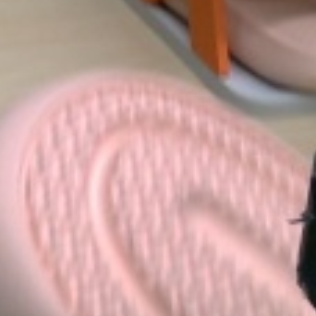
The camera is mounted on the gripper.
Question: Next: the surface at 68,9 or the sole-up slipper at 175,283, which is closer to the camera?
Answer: the sole-up slipper at 175,283

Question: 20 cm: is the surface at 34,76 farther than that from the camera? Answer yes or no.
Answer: Yes

